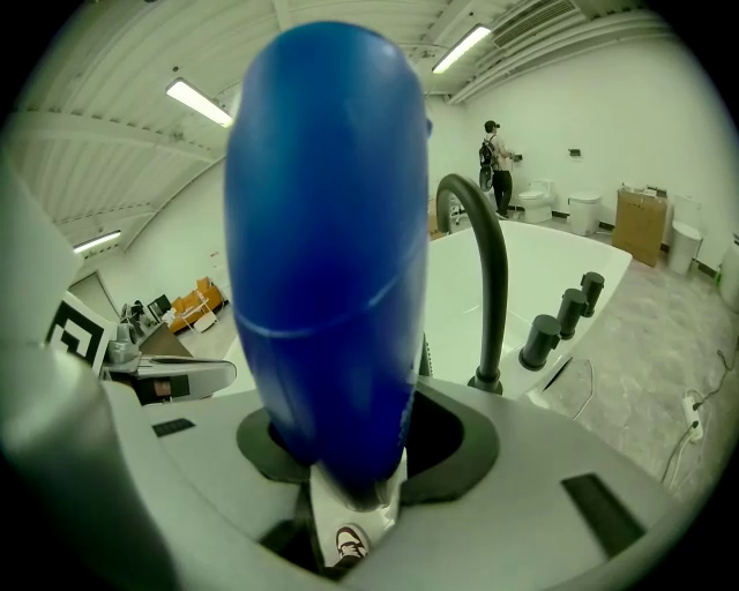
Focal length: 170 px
Operator: At what distance from the camera does the spot at (x=236, y=350) appear in cm? Leave out the unit.
Robot: 52.6
Operator: Tell which is farther away: the spot at (x=224, y=271) or the spot at (x=479, y=303).
Robot: spot at (x=224, y=271)
Operator: Estimate the camera's range to the spot at (x=448, y=374). I need it in cm. Leave out the unit.
Robot: 69.8
Operator: Guess how far the spot at (x=236, y=351) is from the lens. I need it in cm. Leave out the unit.
Robot: 52.2
Operator: Estimate the camera's range to the spot at (x=517, y=330). I need it in cm. Leave out the unit.
Robot: 70.5
Operator: I need to know: is the spot at (x=454, y=278) over 50 cm from the camera?
Robot: Yes
Operator: In the actual world, the spot at (x=479, y=303) is how far from the spot at (x=454, y=278) in cm? Leave out the unit.
Robot: 25.6
